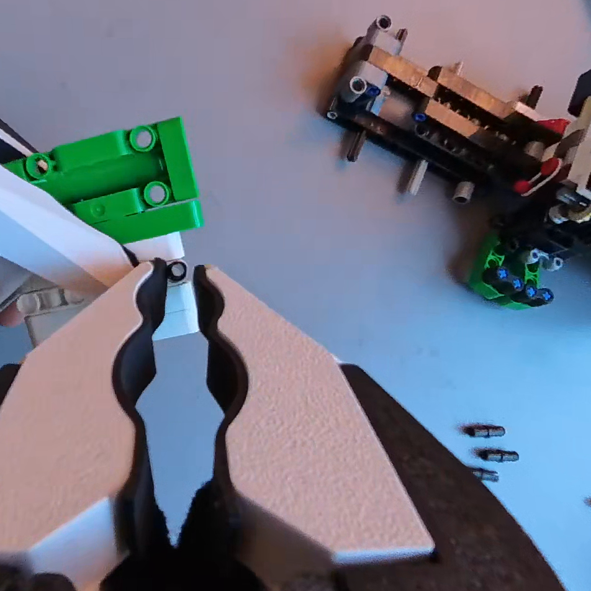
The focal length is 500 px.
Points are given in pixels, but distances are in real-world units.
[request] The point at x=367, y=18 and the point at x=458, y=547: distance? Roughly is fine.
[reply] 0.25 m.
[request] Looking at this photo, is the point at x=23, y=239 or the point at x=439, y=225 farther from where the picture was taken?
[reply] The point at x=439, y=225.
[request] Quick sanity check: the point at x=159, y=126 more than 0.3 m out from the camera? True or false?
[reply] False.
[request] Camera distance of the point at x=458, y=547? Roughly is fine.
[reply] 0.07 m.
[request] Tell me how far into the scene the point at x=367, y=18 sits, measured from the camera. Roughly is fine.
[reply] 0.26 m.
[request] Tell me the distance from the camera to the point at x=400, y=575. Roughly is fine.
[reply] 0.06 m.
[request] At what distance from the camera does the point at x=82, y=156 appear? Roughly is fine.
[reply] 0.14 m.
